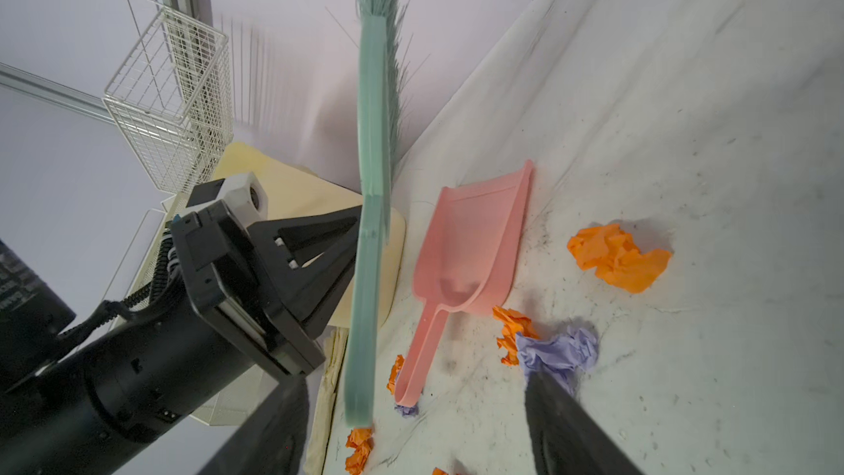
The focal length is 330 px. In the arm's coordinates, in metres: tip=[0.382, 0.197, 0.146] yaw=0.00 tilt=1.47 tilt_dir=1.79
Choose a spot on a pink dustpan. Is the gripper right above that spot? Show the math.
Pink dustpan: pixel (465, 266)
Spot straight below the gripper: (696, 447)
Offset right in the image: about -0.118 m
Offset up in the image: about 0.169 m
Image right, in the arm's axes = (cos(yaw), sin(yaw)) = (cos(0.00), sin(0.00)) = (1.000, 0.000)
Image up, in the arm's axes = (-sin(yaw), cos(yaw)) = (0.000, 1.000)
Move = offset right * image right + offset up * image up = -0.118 * (1.000, 0.000) + 0.169 * (0.000, 1.000) = (-0.118, 0.169) m
Goal = tip + move = (0.382, 0.197) + (-0.118, 0.169) = (0.264, 0.366) m
Length of the move = sqrt((-0.118)^2 + 0.169^2) = 0.206 m
Lined up (within 0.02 m)? 0.206 >= 0.02, so no
